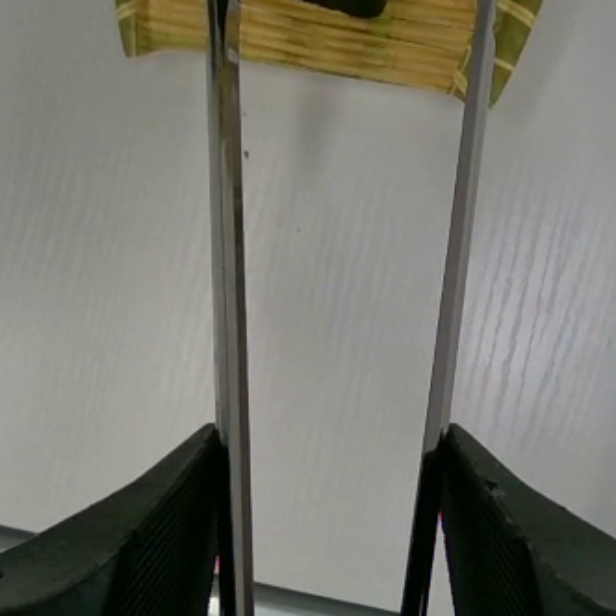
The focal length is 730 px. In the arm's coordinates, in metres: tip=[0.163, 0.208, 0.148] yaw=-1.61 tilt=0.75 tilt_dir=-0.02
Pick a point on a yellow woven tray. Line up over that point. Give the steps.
Yellow woven tray: at (414, 49)
Going straight down, the gripper lands at: (337, 341)
Error right in the picture ≈ 0.025 m
Error up in the picture ≈ 0.103 m
Picture right, in the arm's axes = (cos(yaw), sin(yaw)) = (cos(-1.61), sin(-1.61)) = (-0.039, -0.999)
Picture up, in the arm's axes = (-sin(yaw), cos(yaw)) = (0.999, -0.039)
Move = error right * picture right + error up * picture up = 0.025 * (-0.039, -0.999) + 0.103 * (0.999, -0.039) = (0.102, -0.029) m
New position = tip + move = (0.163, 0.208) + (0.102, -0.029) = (0.265, 0.179) m
Distance to move = sqrt(0.102^2 + (-0.029)^2) = 0.106 m
Lined up to begin with (within 0.02 m)? 0.106 >= 0.02, so no
